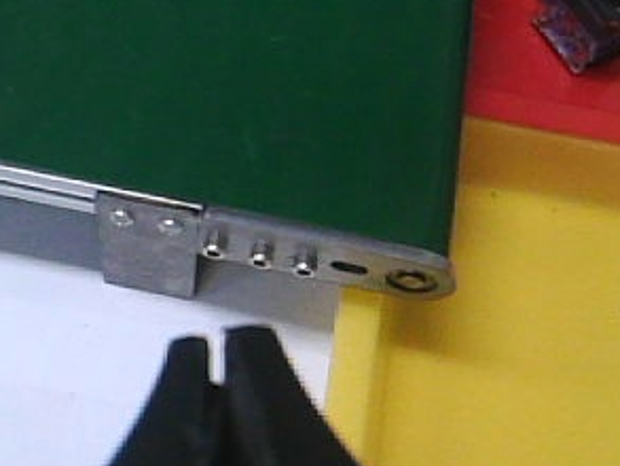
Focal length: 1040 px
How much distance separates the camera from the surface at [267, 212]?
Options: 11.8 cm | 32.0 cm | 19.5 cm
32.0 cm
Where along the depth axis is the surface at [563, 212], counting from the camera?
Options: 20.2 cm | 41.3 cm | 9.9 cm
41.3 cm
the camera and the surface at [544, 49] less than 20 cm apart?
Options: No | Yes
No
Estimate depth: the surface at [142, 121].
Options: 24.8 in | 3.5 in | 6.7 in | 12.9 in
12.9 in
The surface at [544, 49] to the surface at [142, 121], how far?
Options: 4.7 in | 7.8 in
7.8 in
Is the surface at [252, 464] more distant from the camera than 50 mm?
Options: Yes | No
Yes
